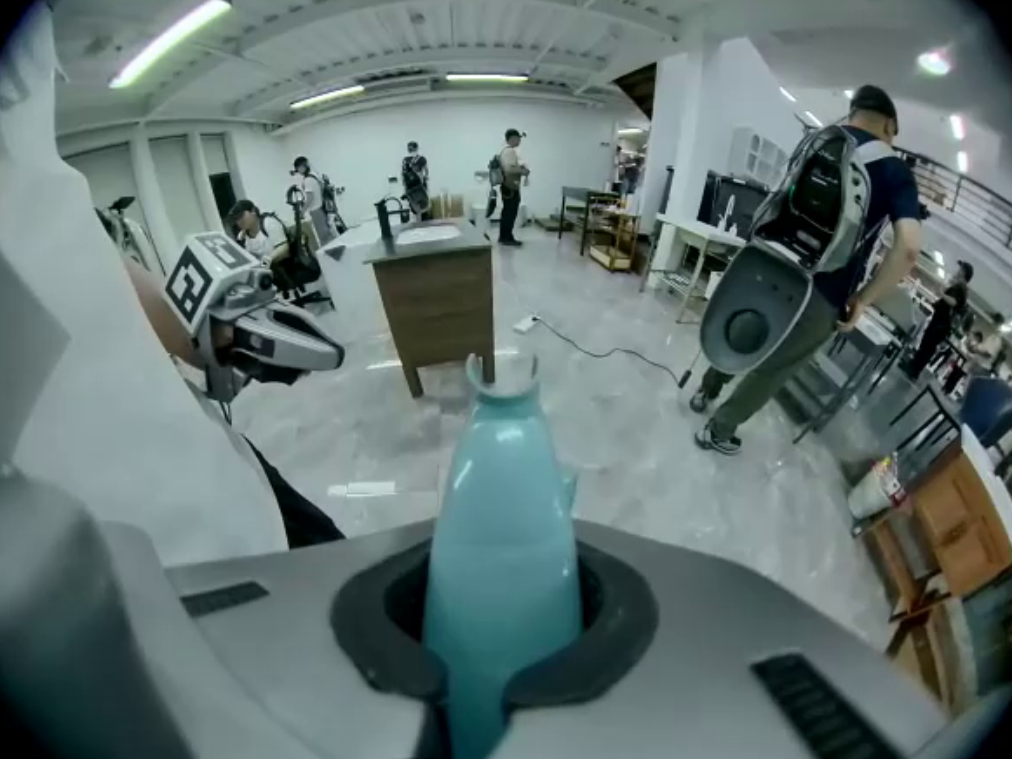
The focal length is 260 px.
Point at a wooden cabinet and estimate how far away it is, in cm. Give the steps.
Pixel: (436, 314)
Edge pixels: (383, 311), (494, 305)
Size in the image = √((494 - 383)² + (311 - 305)²) = 111 px
Actual size ≈ 47.8 cm
Distance from the camera = focal length × actual size / size in the image = 260 × 47.8 / 111 = 112.0 cm
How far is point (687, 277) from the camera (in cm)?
228.5
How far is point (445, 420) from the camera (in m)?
1.281
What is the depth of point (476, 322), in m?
1.193
